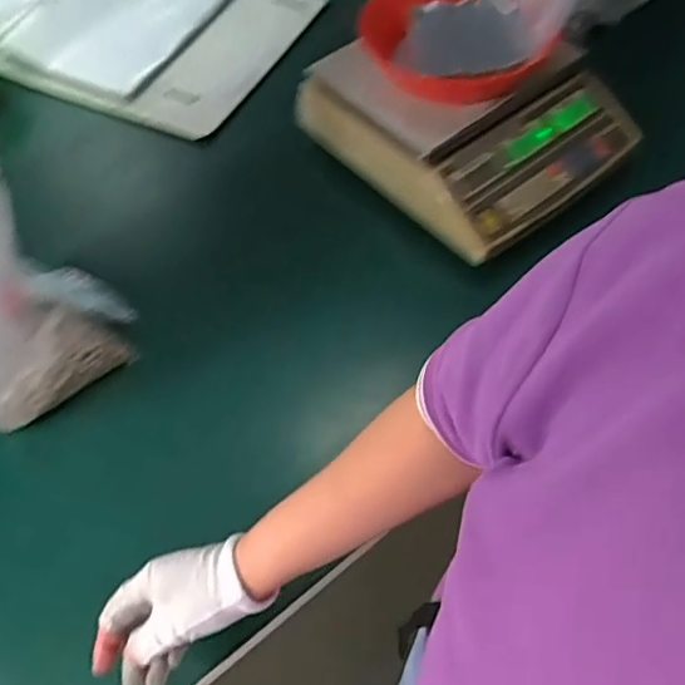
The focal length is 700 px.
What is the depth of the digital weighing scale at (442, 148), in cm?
81.6
